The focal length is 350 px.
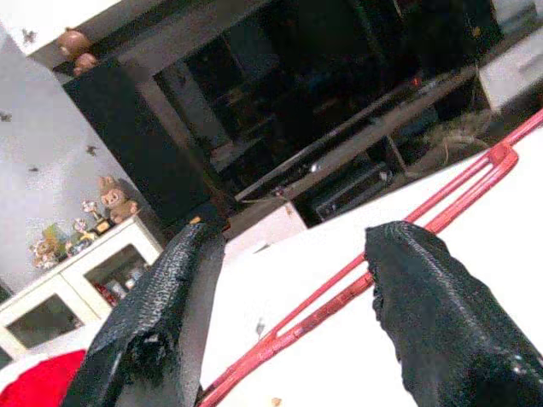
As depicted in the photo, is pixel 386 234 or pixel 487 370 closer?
pixel 487 370

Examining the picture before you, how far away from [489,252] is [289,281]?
1.001 ft

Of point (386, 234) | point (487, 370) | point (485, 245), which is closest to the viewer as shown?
point (487, 370)

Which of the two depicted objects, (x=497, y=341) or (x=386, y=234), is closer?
(x=497, y=341)

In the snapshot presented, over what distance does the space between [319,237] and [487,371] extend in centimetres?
60.2

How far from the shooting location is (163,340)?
0.202 ft

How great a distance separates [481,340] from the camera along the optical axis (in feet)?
0.198

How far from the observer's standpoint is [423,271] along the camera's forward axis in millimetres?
76

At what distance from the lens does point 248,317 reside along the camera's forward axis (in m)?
0.554

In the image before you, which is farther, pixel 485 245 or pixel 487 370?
pixel 485 245

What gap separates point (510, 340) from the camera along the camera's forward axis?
0.060 meters

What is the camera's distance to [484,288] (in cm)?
6.9

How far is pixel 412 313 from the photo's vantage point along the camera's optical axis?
78mm

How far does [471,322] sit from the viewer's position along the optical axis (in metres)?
0.063

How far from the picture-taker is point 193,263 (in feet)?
0.254

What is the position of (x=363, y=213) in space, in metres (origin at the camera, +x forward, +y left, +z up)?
(0.637, -0.169, -0.019)

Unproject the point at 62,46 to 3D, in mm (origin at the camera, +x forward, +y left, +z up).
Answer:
(1257, 769, 578)

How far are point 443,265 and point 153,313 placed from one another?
0.061 m

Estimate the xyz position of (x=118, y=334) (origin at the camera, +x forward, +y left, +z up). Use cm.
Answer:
(6.0, 2.7, -2.3)

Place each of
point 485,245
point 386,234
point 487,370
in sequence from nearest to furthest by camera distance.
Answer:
1. point 487,370
2. point 386,234
3. point 485,245

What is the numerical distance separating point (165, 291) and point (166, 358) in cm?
1.2
